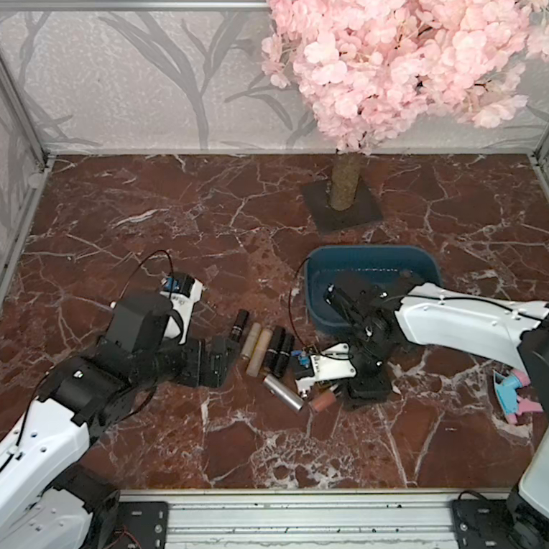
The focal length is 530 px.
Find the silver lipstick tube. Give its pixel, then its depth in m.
(285, 394), 0.864 m
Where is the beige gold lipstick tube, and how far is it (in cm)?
(249, 343), 92.3 cm
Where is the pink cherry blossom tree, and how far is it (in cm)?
(400, 1), 61.8 cm
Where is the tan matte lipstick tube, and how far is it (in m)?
(256, 359), 0.906 m
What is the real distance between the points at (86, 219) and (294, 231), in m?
0.439
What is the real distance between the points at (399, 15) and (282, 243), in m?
0.521
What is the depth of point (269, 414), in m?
0.855
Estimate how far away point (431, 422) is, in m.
0.849
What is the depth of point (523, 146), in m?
1.265
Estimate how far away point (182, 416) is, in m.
0.858
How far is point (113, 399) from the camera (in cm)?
55.9
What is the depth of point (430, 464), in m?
0.813
